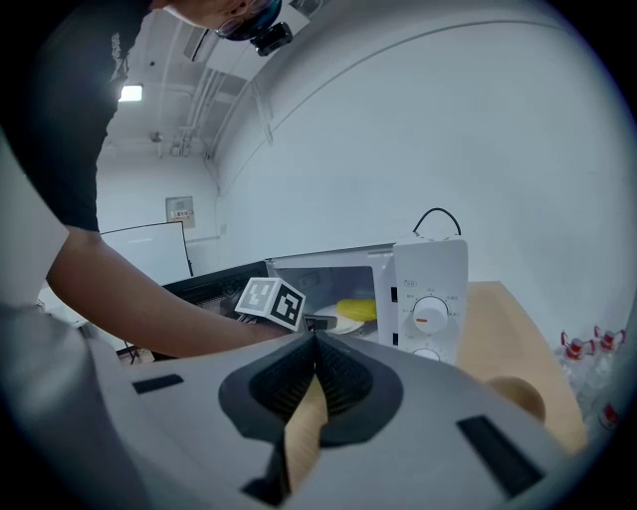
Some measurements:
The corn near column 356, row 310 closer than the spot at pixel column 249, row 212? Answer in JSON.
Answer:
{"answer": true}
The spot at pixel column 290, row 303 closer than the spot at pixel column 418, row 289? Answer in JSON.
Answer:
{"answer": false}
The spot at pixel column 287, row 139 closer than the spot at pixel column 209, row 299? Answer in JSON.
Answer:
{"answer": false}
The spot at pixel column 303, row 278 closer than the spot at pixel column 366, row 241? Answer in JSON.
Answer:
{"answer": true}
